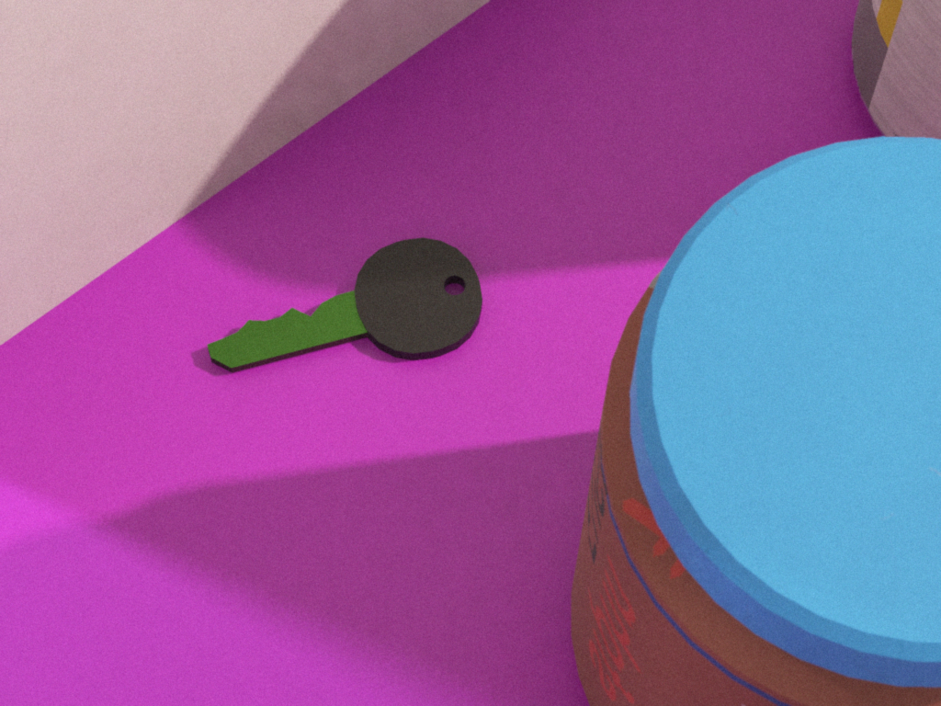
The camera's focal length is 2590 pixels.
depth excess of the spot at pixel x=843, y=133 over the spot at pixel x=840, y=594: 6.0 inches.
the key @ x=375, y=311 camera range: 18.5 inches.
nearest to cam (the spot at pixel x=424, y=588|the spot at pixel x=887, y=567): The spot at pixel x=887, y=567.
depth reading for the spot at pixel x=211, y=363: 18.5 inches.
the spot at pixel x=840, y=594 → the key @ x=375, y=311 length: 6.0 inches.
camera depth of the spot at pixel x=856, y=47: 19.2 inches.
